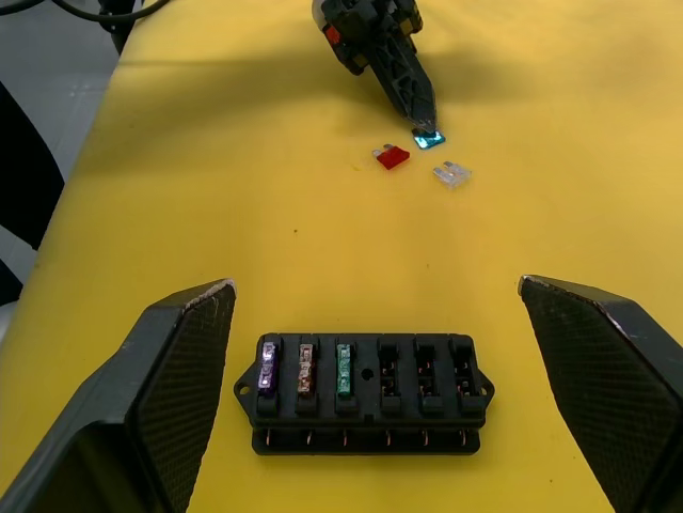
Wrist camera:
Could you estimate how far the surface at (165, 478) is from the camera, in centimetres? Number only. 6.4
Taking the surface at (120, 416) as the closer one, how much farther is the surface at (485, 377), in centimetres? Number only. 12.5
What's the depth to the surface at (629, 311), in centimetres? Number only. 7.3
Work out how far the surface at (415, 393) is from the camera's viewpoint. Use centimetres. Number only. 17.0
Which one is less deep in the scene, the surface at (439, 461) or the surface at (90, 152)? surface at (439, 461)
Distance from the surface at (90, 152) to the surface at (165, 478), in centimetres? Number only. 30.0
